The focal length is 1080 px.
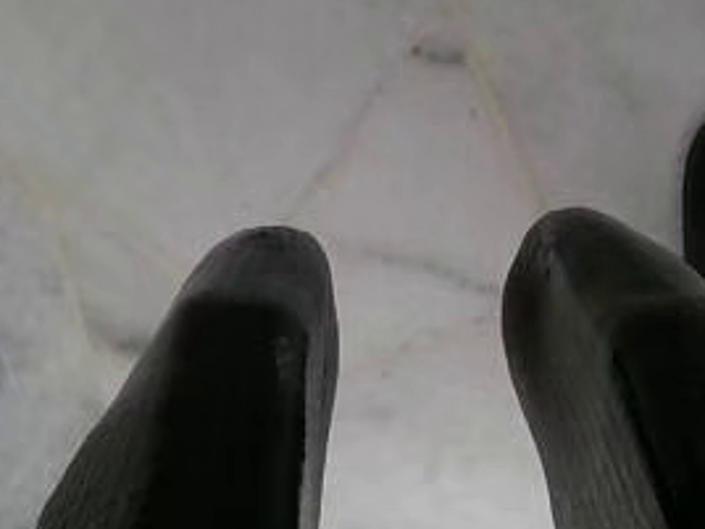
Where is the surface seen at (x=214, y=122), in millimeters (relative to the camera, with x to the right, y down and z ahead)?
(-89, -91, 679)

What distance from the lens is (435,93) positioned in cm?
65.4

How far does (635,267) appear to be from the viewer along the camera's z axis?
3.25 inches

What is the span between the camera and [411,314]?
0.672 meters

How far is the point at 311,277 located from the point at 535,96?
22.72 inches

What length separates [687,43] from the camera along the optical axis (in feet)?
2.070

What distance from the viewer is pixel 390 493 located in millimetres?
689

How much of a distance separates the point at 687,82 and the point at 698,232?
0.091 metres

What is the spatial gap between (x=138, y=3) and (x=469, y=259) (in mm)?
267

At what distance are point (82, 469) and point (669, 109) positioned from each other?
2.010ft

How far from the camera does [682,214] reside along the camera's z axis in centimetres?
64.1

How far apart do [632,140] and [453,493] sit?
246 millimetres

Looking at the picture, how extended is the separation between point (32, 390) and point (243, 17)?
28.5 cm

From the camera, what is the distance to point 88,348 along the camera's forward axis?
2.326ft

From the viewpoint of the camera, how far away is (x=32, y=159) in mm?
700

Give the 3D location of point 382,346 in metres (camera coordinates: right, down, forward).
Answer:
(0.019, 0.050, 0.677)

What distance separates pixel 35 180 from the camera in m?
0.701

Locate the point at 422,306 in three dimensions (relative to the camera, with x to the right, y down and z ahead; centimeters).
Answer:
(4.3, 2.5, 67.0)
